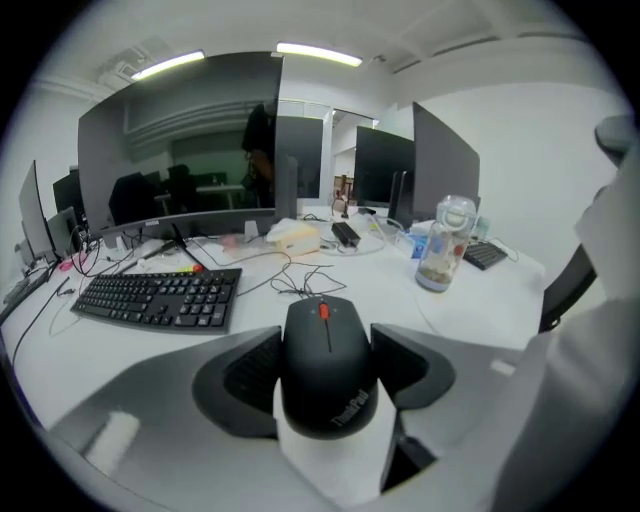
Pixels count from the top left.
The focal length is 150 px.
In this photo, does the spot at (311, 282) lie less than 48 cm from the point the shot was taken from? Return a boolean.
True

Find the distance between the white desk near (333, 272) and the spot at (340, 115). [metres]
Approx. 3.296 m

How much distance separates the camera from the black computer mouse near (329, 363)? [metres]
Approx. 0.081 m

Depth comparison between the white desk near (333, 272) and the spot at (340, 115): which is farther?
The spot at (340, 115)

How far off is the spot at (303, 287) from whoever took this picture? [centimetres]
Approx. 26.7 cm

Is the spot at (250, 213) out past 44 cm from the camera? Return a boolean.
False

